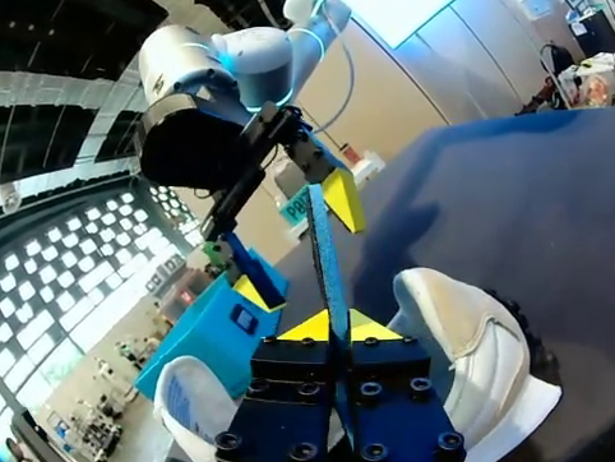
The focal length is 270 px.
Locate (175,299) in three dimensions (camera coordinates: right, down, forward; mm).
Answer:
(-1927, 1007, 3504)

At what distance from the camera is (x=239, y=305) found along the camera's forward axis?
485 millimetres

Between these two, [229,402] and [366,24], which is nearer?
[229,402]

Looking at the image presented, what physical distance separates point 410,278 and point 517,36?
2806mm

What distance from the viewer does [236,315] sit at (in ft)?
1.49

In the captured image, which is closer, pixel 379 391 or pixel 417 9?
pixel 379 391

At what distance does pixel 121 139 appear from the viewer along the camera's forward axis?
624.3 cm

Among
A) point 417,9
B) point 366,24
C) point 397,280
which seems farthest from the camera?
point 366,24

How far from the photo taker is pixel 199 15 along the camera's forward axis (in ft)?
14.26

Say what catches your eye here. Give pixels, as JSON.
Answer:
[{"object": "insole", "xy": [327, 248]}]

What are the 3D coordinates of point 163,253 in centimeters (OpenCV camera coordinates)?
(-435.5, 74.1, 733.9)

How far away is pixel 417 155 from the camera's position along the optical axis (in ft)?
2.33

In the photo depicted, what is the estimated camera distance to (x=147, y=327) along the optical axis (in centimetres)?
606.5

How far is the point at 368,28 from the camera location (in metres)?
1.58

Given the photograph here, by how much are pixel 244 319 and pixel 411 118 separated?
192.5 cm

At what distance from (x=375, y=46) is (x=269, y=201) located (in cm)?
160.0

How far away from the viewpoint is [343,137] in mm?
1991

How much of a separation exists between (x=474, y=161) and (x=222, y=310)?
1.672 ft
